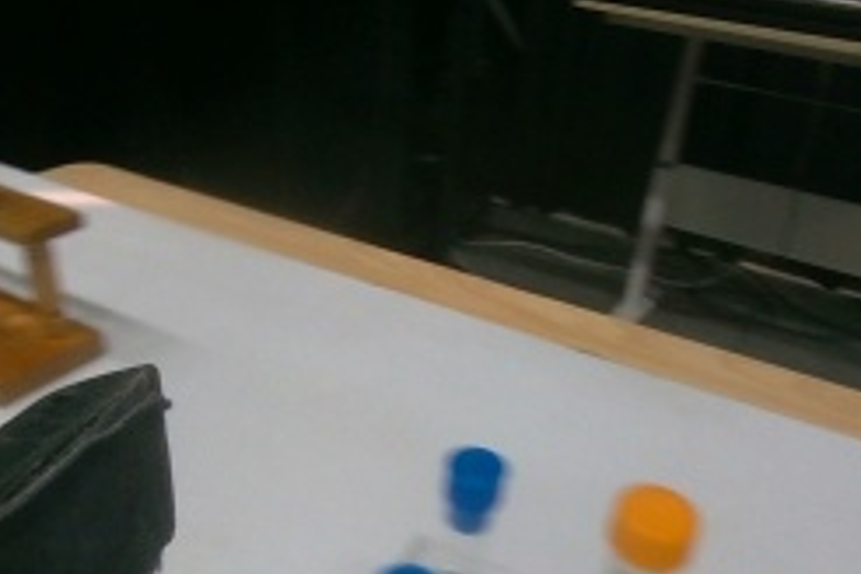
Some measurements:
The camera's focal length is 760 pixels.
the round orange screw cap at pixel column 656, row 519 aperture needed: 0.02 meters
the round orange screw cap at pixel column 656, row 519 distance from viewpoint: 0.18 meters
